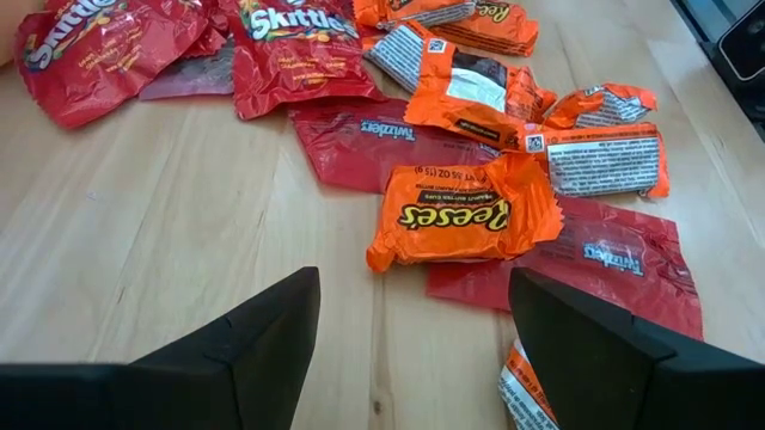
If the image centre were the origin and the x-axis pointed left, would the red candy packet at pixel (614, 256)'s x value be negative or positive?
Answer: Negative
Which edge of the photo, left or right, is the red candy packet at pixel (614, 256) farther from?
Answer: Left
